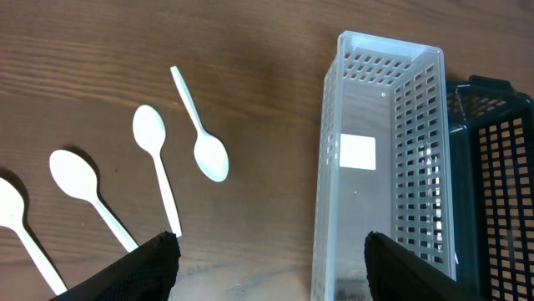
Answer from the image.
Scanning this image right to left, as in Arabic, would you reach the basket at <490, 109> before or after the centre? Before.
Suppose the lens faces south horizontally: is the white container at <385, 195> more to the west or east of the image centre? West.
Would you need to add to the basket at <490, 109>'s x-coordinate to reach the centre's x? No.
